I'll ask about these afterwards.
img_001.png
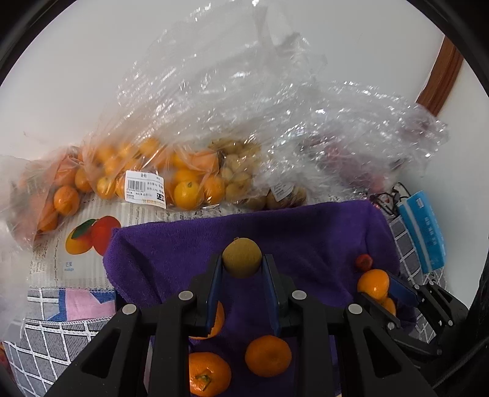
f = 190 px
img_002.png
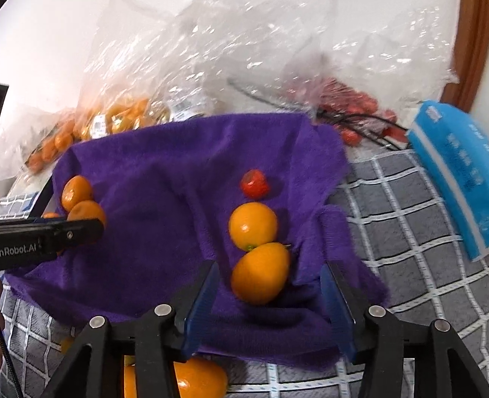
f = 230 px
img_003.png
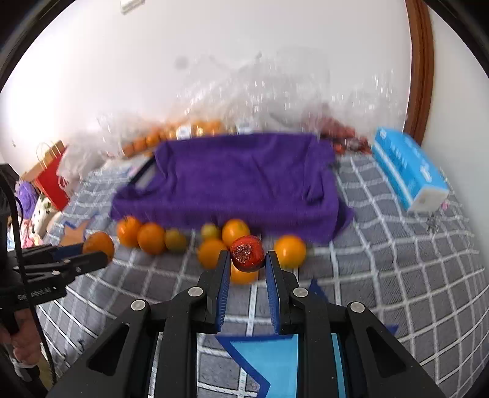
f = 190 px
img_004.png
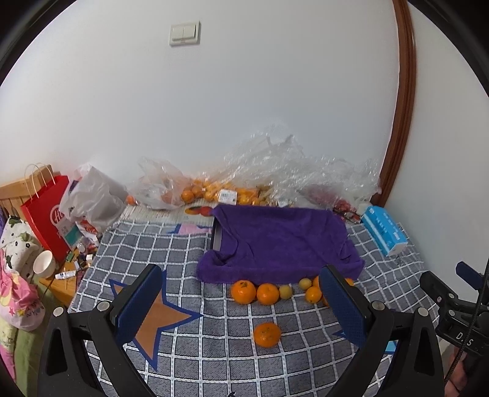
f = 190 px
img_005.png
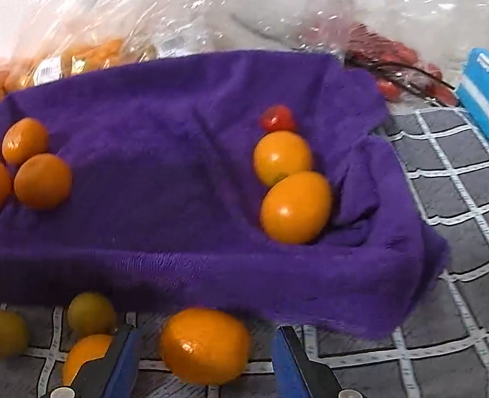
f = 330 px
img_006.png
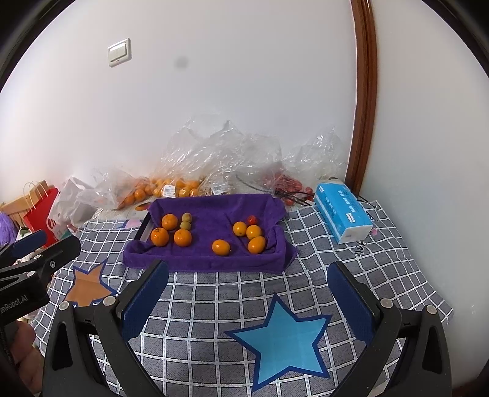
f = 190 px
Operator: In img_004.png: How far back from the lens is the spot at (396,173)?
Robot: 556 mm
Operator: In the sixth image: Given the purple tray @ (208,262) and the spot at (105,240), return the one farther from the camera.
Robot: the spot at (105,240)
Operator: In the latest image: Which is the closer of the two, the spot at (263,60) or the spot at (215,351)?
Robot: the spot at (215,351)
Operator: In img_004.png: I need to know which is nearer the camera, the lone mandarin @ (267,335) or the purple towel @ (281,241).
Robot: the lone mandarin
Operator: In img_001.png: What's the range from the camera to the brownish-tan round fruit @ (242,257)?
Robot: 110 mm
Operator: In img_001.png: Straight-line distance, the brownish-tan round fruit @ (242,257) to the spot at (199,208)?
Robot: 114 mm
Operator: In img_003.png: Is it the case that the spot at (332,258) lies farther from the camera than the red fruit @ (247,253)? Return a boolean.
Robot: true
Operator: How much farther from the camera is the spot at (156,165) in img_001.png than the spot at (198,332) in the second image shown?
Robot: 108 mm
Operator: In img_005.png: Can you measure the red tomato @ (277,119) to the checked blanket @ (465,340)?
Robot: 168 mm
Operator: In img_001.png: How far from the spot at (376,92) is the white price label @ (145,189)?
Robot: 260 mm
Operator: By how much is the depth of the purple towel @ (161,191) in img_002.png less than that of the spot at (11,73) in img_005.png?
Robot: 142 mm
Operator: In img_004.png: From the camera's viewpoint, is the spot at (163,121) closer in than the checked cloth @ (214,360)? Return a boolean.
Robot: false
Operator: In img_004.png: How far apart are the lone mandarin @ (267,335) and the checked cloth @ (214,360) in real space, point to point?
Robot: 88 mm
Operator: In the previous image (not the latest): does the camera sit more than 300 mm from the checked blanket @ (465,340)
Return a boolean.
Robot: false
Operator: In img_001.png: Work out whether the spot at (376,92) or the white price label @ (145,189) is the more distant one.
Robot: the white price label @ (145,189)
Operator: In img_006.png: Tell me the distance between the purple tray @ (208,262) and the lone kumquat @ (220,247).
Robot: 43 mm
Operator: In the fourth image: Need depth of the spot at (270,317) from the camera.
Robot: 284 mm
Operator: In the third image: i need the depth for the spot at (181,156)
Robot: 370 mm
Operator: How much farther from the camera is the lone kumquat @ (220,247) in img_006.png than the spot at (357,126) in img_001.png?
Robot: 203 mm
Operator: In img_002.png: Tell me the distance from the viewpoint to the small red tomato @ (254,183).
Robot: 184 mm
